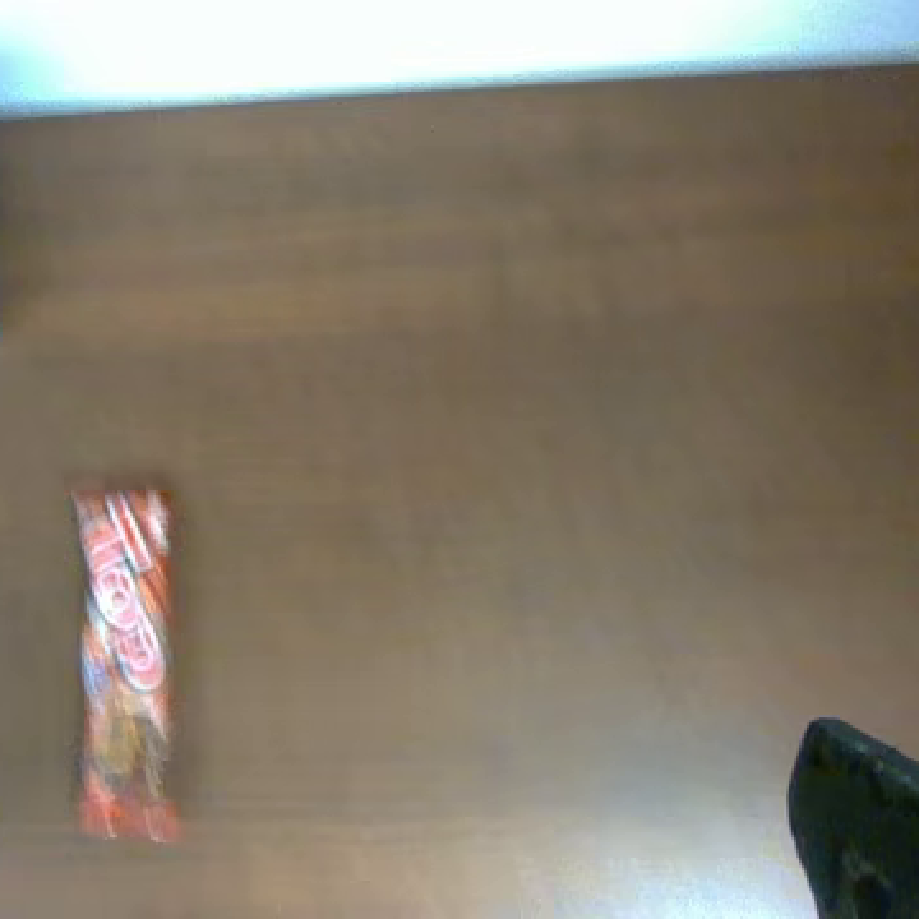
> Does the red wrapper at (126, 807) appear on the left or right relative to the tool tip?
left
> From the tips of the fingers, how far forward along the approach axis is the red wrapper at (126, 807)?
~24.3cm
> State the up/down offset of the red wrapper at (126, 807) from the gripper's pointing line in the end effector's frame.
down: 27.5cm
